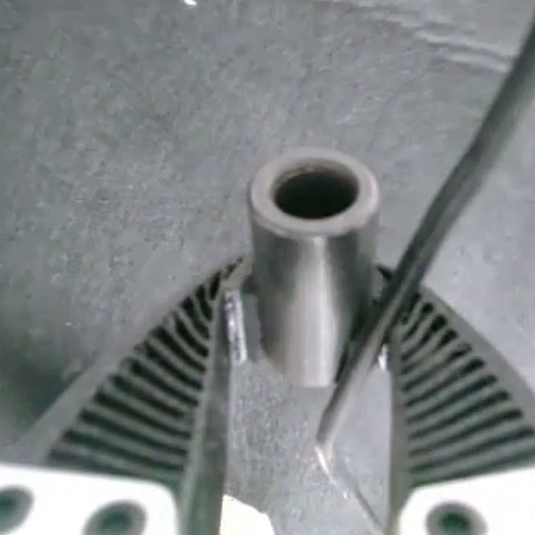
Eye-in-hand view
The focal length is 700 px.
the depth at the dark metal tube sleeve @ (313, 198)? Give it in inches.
About 4.6 in.
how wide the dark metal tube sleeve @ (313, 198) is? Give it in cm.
About 1.9 cm.
